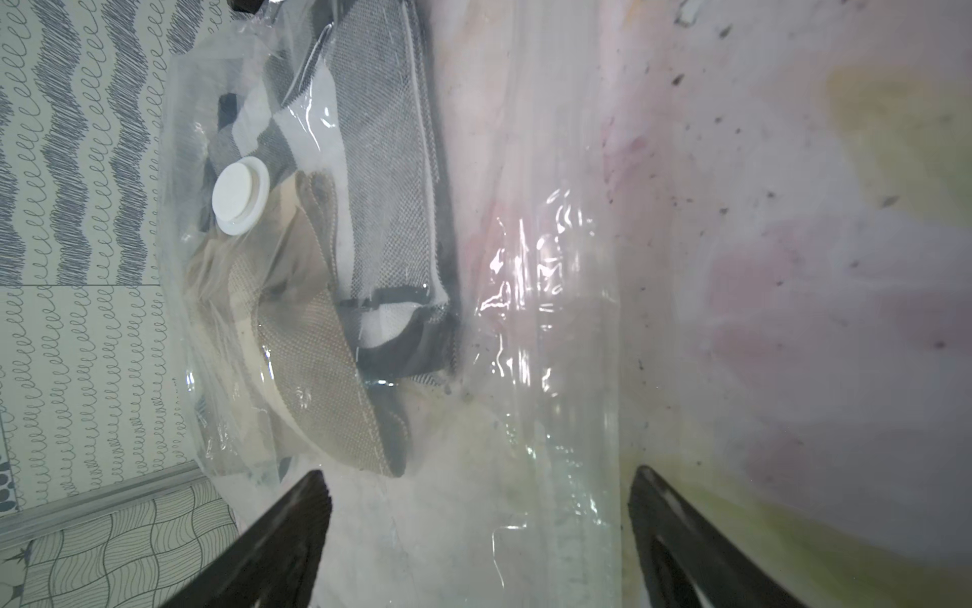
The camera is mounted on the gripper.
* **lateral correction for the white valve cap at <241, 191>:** left
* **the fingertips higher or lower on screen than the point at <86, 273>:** lower
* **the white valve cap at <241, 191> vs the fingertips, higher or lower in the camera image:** higher
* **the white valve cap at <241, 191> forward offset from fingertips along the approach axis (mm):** 166
